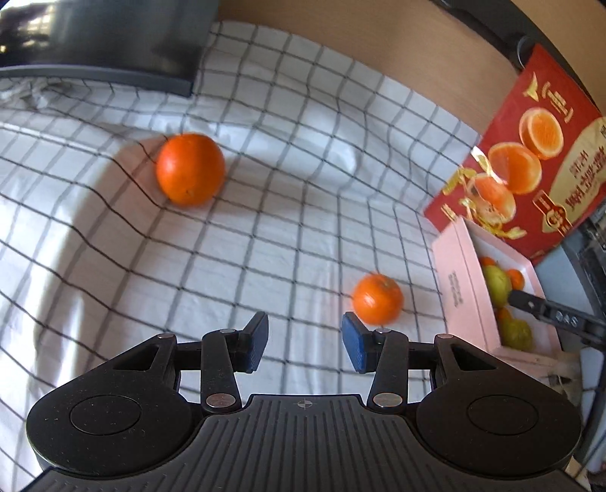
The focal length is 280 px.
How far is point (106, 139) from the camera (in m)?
0.218
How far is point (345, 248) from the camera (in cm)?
31.6
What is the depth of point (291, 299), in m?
0.249
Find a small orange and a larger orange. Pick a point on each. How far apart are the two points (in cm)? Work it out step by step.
Small orange: at (377, 299), depth ≈ 24.0 cm
Larger orange: at (190, 169), depth ≈ 22.7 cm
Difference across the image ≈ 19.9 cm
Depth difference = 24.0 - 22.7 = 1.3 cm
Straight-line distance = √(difference across the image² + depth difference²) = √(19.9² + 1.3²) = 19.9 cm
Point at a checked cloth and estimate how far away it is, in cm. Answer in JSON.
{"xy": [265, 246], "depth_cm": 27.6}
